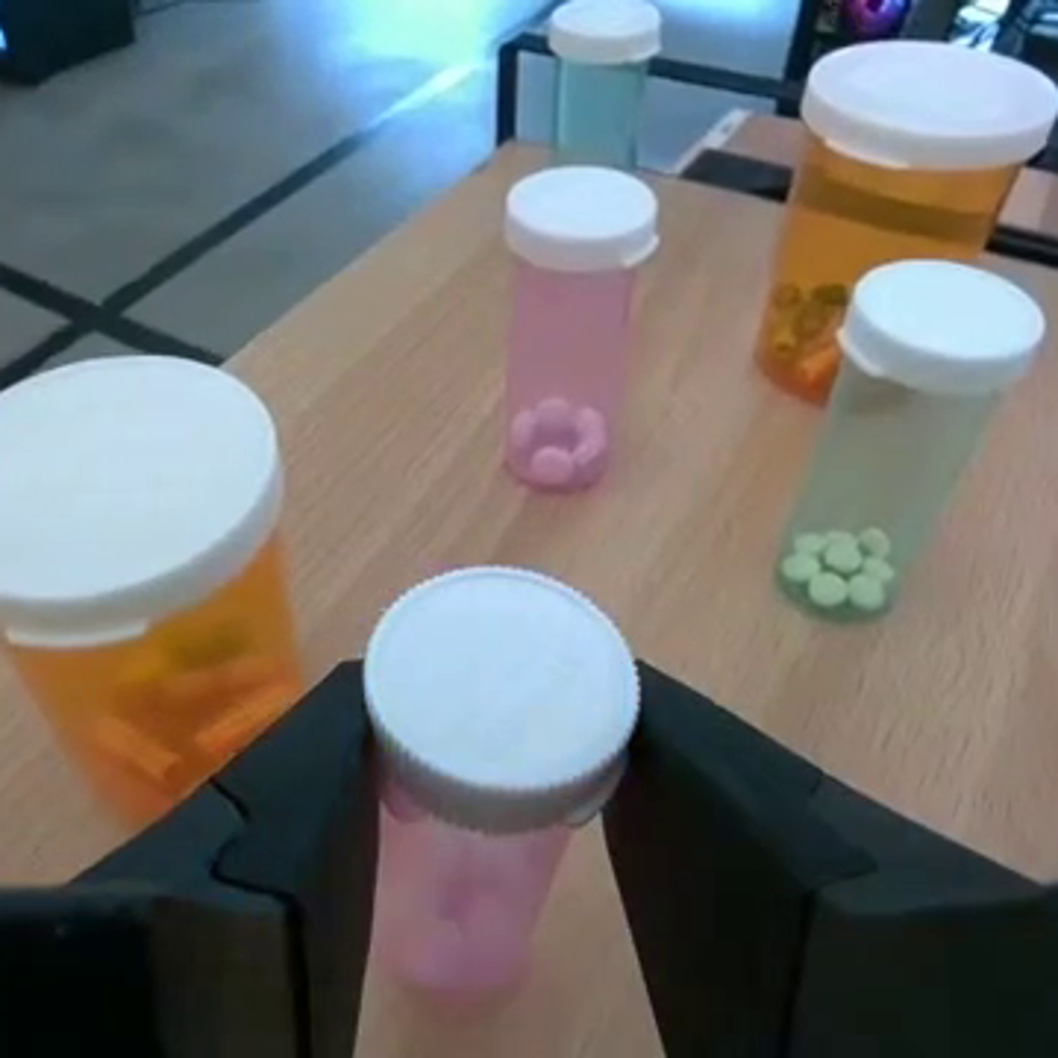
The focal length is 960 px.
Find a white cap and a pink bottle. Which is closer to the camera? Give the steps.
White cap: pixel (498, 659), depth ≈ 9.3 cm
Pink bottle: pixel (583, 210), depth ≈ 16.7 cm
Depths: 9.3 < 16.7
Answer: white cap
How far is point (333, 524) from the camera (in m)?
0.202
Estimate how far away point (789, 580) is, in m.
0.182
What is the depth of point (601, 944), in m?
0.140
